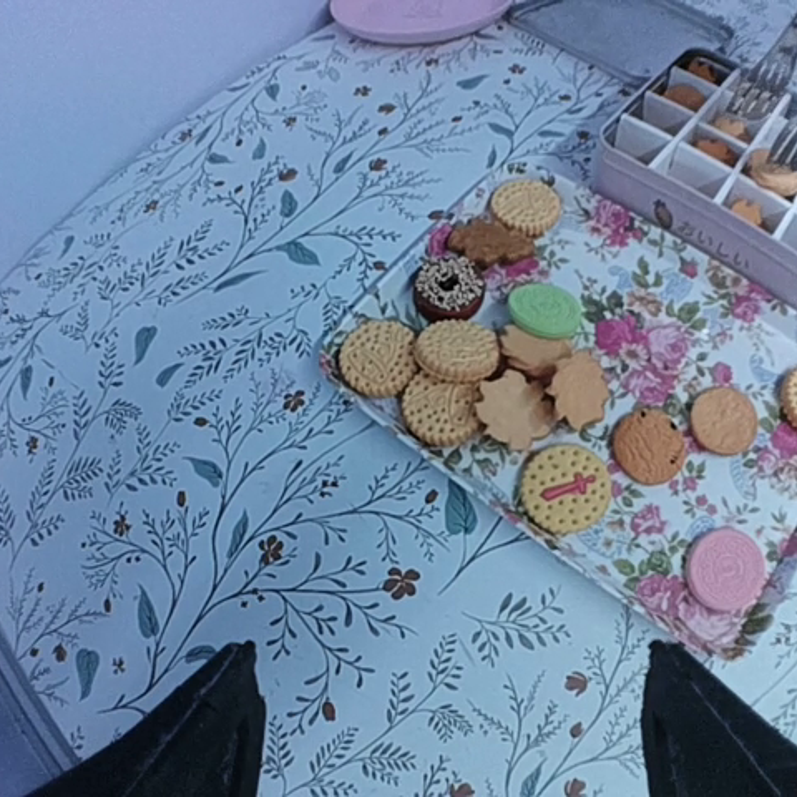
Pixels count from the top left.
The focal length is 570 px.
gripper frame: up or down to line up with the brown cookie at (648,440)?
The gripper should go down.
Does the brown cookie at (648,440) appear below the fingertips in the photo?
No.
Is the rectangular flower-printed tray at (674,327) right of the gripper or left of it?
Right, that's it.
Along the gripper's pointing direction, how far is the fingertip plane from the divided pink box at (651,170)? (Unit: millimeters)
It's 284 millimeters.
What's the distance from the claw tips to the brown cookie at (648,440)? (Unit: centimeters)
Estimated at 23.0 centimeters.
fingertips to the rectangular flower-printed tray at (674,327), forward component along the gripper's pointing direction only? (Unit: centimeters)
About 25.2 centimeters.
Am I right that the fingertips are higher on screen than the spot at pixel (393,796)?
Yes.
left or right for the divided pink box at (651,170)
It's right for the divided pink box at (651,170).
